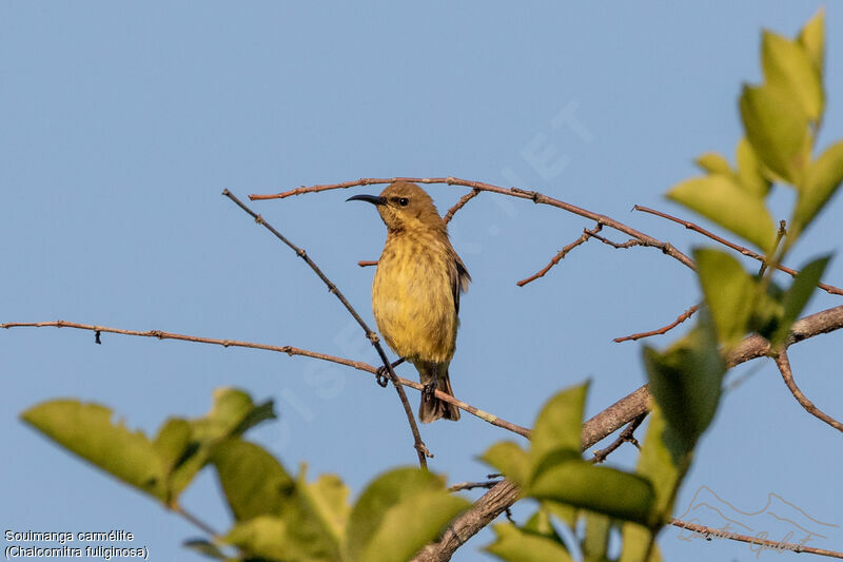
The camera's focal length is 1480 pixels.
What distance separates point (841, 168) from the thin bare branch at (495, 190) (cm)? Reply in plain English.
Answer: Looks like 26 cm.
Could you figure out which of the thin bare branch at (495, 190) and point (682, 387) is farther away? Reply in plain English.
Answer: It's the thin bare branch at (495, 190).
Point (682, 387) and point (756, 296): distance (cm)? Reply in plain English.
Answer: 3 cm or so.
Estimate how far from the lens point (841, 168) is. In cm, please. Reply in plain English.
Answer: Roughly 39 cm from the viewpoint.
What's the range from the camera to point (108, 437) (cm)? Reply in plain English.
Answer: Estimated at 39 cm.
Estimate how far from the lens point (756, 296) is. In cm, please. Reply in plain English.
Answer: 39 cm from the camera.
